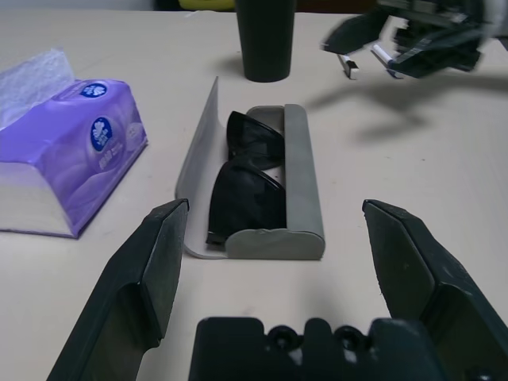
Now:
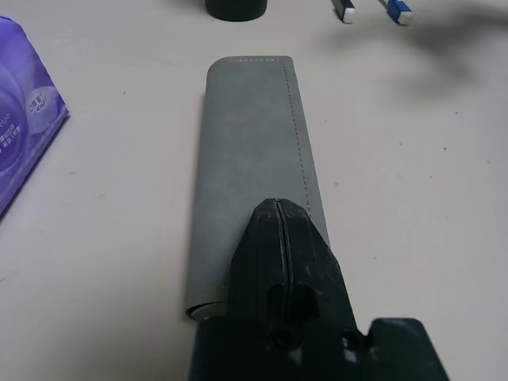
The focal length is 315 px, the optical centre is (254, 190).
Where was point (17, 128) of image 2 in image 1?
[121, 145]
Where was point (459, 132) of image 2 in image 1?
[436, 148]
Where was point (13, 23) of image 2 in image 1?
[125, 84]
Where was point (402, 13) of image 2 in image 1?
[396, 72]
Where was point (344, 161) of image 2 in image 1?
[341, 168]
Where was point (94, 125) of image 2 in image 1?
[164, 149]
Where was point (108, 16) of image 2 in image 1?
[174, 84]
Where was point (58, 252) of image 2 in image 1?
[140, 220]
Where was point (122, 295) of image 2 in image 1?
hidden
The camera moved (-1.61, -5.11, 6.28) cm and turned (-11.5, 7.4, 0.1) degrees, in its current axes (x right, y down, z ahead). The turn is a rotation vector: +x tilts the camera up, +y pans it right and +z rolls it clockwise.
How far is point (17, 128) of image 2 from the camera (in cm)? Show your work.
Same point in image 1: (121, 145)
Lens distortion: small
Without the rotation = (121, 145) rotated by (11.5, -7.4, -0.1) degrees = (61, 72)
Disparity in y = 72 - 128 = -56 px
Pixels from centre = 72 - 190 = -118 px
Depth = (focal length * move down - pixels from centre * move ahead) / disparity = (315 * (-5.11) - (-118) * 6.28) / (-56) = (-1609.65 - (-741.04)) / (-56) = -868.61 / (-56) = 15.5 cm
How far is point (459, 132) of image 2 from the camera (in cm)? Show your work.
Same point in image 1: (436, 148)
Lens distortion: small
Without the rotation = (436, 148) rotated by (11.5, -7.4, -0.1) degrees = (392, 86)
Disparity in x = 392 - 459 = -67 px
Pixels from centre = 392 - 254 = 138 px
Depth = (focal length * move right - pixels from centre * move ahead) / disparity = (315 * (-1.61) - 138 * 6.28) / (-67) = (-507.15 - 866.64) / (-67) = -1373.79 / (-67) = 20.5 cm
